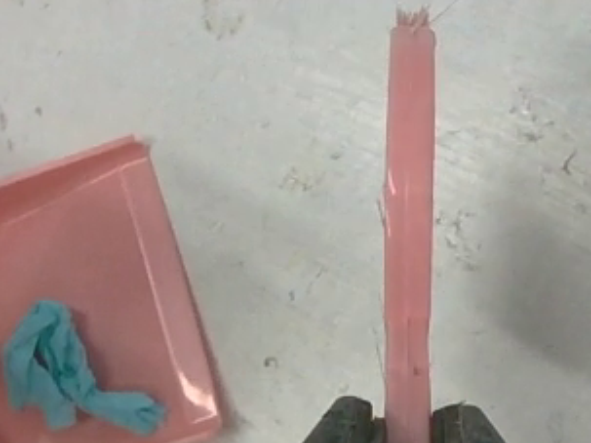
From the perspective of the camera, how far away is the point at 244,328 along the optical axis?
0.389 meters

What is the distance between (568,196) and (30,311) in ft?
0.845

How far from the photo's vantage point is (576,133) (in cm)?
34.5

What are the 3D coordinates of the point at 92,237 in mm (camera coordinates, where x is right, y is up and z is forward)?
(-94, -9, 422)

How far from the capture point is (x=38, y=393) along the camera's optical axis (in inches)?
16.29

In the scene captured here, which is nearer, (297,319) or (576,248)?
(576,248)

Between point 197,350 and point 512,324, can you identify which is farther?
point 197,350

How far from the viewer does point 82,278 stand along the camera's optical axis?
421mm

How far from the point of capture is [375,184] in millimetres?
374

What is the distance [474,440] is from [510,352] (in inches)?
9.46

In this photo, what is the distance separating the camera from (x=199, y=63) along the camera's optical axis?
1.358 ft

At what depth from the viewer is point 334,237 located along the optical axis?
37.9 cm

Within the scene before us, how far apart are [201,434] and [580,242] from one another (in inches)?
7.40

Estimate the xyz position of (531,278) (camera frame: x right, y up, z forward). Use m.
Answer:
(0.099, -0.023, 0.344)

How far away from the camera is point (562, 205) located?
34.3 centimetres

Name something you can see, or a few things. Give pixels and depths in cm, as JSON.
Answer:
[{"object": "dustpan", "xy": [114, 219], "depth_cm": 41.9}]

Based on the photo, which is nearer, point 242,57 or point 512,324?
point 512,324

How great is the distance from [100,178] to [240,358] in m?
0.111
